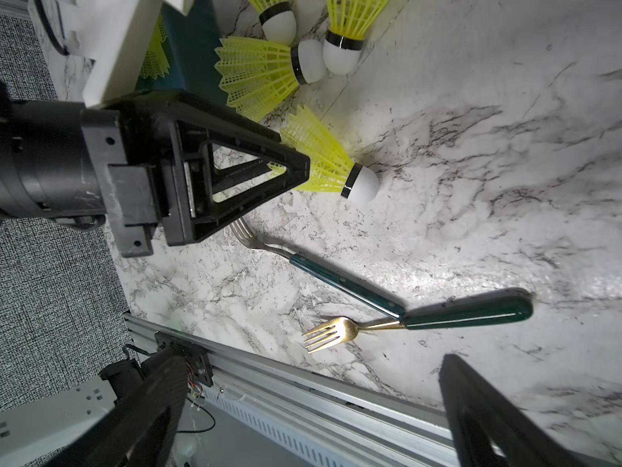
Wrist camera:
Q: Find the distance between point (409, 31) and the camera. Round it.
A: around 7 inches
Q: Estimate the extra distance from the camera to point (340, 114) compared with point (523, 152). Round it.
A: around 2 inches
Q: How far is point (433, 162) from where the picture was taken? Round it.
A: around 7 inches
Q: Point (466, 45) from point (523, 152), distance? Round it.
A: around 3 inches
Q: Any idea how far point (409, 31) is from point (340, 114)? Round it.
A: around 3 inches
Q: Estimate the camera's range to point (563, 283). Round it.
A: around 6 inches
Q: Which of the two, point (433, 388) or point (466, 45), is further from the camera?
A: point (433, 388)
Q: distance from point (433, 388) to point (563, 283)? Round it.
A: around 5 inches
